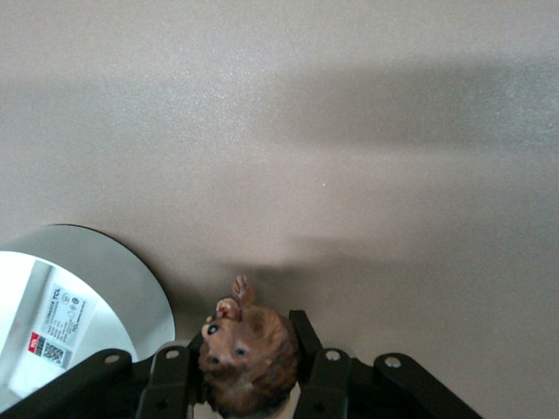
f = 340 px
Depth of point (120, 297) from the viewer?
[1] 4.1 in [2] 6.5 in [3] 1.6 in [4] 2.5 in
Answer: 2
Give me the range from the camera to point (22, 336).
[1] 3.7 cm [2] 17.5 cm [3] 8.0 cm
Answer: 2
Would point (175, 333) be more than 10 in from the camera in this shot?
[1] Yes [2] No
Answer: 2
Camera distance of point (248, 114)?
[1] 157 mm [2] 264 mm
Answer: 1
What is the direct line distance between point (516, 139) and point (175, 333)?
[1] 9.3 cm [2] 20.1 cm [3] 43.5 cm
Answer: 2
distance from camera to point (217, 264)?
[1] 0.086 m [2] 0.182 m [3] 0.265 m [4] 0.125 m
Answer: 2
